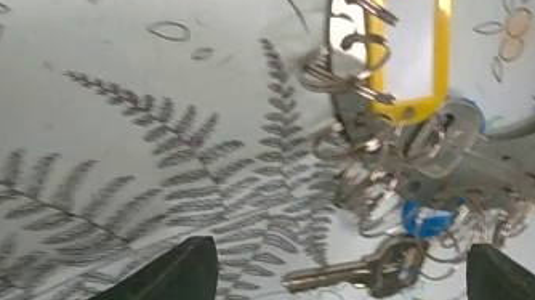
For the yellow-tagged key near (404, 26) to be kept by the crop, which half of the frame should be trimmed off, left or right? Left.
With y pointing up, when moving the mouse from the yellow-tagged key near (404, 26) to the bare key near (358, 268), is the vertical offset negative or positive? Negative.
